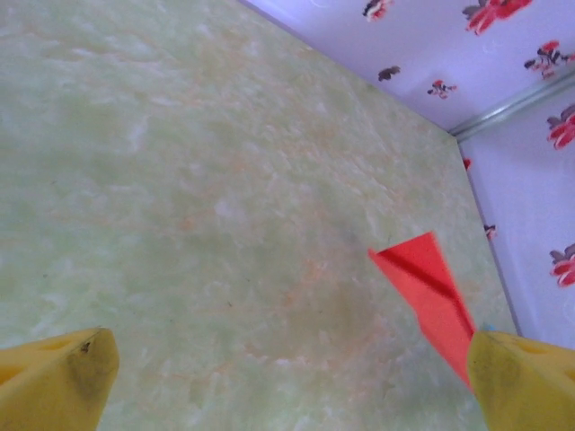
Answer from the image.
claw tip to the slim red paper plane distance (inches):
11
